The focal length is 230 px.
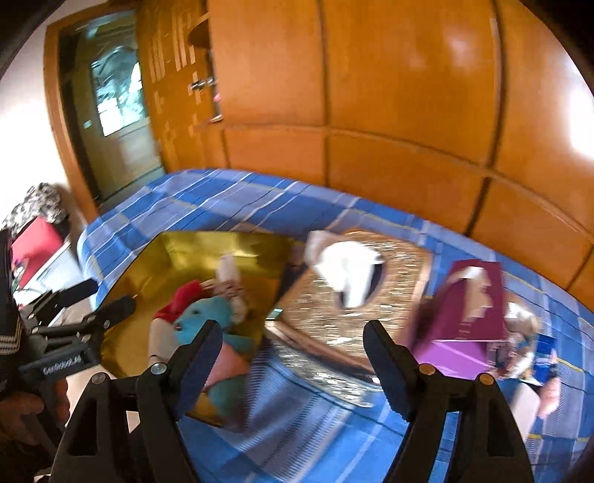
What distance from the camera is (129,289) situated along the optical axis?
330 mm

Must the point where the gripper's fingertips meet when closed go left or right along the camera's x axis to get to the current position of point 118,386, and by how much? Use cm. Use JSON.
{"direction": "left", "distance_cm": 6.7}

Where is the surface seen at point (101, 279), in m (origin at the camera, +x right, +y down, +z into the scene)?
(-0.429, 0.046, 0.383)

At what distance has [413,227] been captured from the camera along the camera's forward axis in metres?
0.42

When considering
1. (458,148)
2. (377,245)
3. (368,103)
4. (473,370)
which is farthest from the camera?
(368,103)

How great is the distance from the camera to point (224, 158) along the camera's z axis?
747mm

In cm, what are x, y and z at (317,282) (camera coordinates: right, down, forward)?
(2.4, 2.1, 20.8)

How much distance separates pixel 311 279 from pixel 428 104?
41.0 cm

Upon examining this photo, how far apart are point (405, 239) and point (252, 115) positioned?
527 mm

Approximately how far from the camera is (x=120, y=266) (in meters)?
0.41

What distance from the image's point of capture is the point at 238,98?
0.54 metres

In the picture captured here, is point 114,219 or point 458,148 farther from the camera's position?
point 114,219

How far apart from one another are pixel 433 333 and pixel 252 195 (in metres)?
0.51

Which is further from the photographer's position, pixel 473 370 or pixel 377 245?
pixel 377 245

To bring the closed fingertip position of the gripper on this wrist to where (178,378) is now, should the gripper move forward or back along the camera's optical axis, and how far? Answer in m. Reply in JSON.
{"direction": "back", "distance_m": 0.063}

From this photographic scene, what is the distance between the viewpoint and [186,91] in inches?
41.76

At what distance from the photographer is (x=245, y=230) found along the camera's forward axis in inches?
17.78

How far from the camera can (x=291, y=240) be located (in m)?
0.34

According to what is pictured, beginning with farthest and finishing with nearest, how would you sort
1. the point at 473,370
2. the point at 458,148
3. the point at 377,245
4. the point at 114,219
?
1. the point at 114,219
2. the point at 458,148
3. the point at 377,245
4. the point at 473,370

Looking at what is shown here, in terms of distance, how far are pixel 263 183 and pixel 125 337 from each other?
50.5 cm

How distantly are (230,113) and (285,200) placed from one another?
0.37 m

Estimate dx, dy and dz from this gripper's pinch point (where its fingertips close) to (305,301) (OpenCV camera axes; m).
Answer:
(0.011, -0.001, 0.066)

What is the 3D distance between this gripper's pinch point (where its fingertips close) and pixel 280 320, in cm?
6.3

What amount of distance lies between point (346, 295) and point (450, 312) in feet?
0.30

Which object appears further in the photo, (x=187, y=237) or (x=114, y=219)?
(x=114, y=219)

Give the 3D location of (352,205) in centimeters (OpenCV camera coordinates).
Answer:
(13.5, -12.1, 48.8)

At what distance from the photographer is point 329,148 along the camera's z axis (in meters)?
0.50
